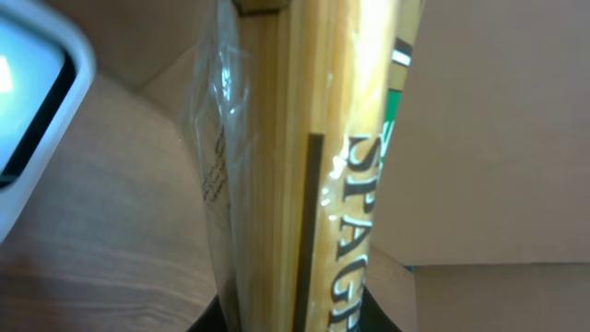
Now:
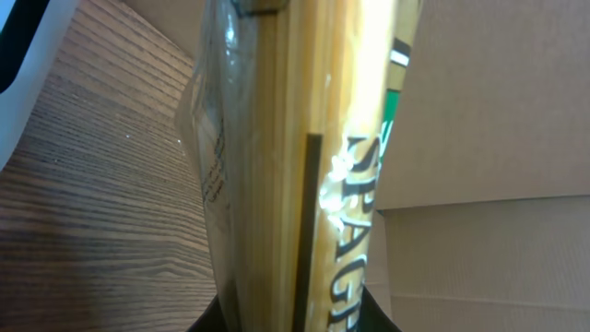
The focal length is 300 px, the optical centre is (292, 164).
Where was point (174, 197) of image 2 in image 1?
[163, 251]
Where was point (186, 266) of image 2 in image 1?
[167, 313]
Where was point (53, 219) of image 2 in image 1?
[55, 267]
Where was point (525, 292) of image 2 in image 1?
out of view
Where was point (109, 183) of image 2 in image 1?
[105, 238]
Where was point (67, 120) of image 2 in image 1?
[79, 189]
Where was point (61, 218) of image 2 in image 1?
[61, 266]
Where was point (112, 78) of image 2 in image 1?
[120, 155]
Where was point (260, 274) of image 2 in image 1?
on the gripper
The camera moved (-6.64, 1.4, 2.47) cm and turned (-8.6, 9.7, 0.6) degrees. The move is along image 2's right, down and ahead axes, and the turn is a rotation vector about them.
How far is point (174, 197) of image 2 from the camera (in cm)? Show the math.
In image 1: (163, 251)
Lens distortion: small
Without the rotation = (163, 251) rotated by (8.6, -9.7, -0.6) degrees = (104, 211)
Shift in x = 104 - 174 = -70 px
Pixels from centre = 104 - 292 = -188 px
Depth = (focal length * move right - pixels from centre * move ahead) / shift = (300 * (-6.64) - (-188) * 2.47) / (-70) = (-1992 - (-464.36)) / (-70) = -1527.64 / (-70) = 21.8 cm
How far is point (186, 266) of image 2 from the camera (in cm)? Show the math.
In image 1: (167, 313)
Lens distortion: small
Without the rotation = (167, 313) rotated by (8.6, -9.7, -0.6) degrees = (114, 272)
Shift in x = 114 - 186 = -72 px
Pixels from centre = 114 - 292 = -178 px
Depth = (focal length * move right - pixels from centre * move ahead) / shift = (300 * (-6.64) - (-178) * 2.47) / (-72) = (-1992 - (-439.66)) / (-72) = -1552.34 / (-72) = 21.6 cm
